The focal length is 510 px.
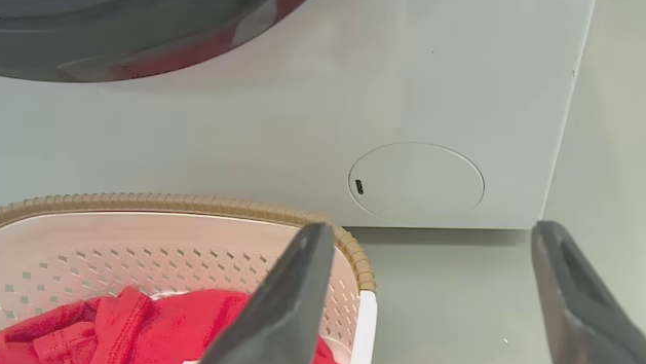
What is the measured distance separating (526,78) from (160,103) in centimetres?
25.3

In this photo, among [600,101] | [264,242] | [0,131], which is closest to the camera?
[264,242]

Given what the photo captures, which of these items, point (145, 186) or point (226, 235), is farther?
point (145, 186)

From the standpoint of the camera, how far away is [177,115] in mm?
400

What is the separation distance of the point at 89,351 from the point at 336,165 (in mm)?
214

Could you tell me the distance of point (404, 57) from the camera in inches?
12.88

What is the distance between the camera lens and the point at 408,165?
397 millimetres

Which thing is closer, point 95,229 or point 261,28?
point 261,28

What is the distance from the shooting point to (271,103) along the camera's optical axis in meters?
0.377

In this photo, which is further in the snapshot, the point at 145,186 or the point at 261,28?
the point at 145,186

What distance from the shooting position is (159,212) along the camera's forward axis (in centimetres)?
38.1

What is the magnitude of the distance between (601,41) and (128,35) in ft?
2.004

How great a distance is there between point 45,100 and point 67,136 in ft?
0.112

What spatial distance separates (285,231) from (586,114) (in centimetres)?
41.3

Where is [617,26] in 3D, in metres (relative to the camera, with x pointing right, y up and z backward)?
(0.424, 0.233, -0.680)

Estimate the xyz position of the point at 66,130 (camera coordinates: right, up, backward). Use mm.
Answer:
(-186, 37, -434)

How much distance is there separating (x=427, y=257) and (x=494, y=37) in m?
0.235

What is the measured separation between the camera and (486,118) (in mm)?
351

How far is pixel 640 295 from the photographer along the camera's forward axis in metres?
0.393

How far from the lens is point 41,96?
409mm

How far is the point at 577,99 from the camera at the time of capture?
1.922 feet

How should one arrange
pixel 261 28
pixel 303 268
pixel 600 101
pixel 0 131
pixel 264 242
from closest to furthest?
pixel 303 268 < pixel 261 28 < pixel 264 242 < pixel 0 131 < pixel 600 101

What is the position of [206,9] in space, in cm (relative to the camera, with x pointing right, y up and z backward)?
(-5.9, 9.1, -29.8)
